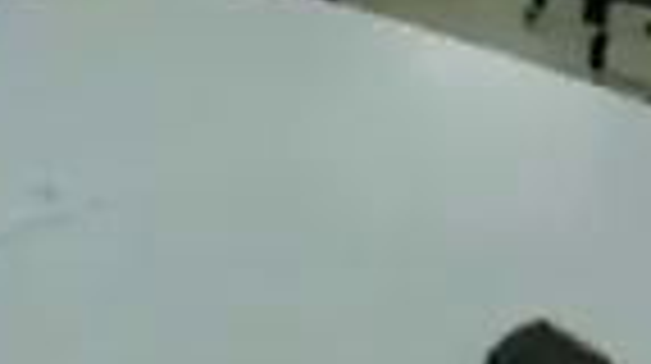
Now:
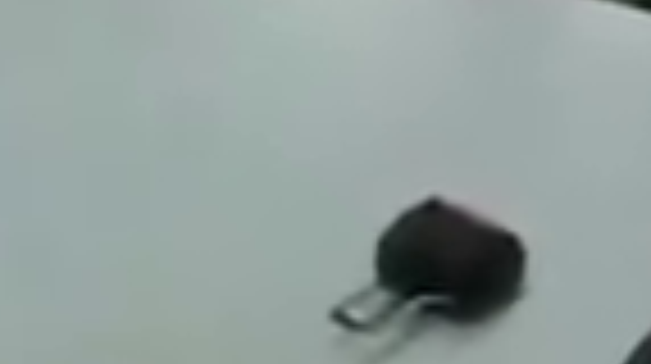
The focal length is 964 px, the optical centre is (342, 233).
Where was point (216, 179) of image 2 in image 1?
[347, 276]
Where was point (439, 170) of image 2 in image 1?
[549, 293]
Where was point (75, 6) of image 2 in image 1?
[231, 94]
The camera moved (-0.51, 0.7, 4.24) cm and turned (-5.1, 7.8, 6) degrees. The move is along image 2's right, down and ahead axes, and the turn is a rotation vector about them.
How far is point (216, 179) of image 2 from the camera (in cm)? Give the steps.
In image 1: (347, 276)
Lens distortion: small
Without the rotation = (347, 276) rotated by (5.1, -7.8, -6) degrees = (215, 196)
Disparity in y = 196 - 179 = 17 px
Pixels from centre = 196 - 233 = -37 px
Depth = (focal length * move down - pixels from centre * move ahead) / disparity = (964 * 0.7 - (-37) * 4.24) / 17 = (674.8 - (-156.88)) / 17 = 831.68 / 17 = 48.9 cm
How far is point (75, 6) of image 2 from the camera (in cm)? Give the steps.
In image 1: (231, 94)
Lens distortion: too large to triangulate
Depth ≈ 71.1 cm
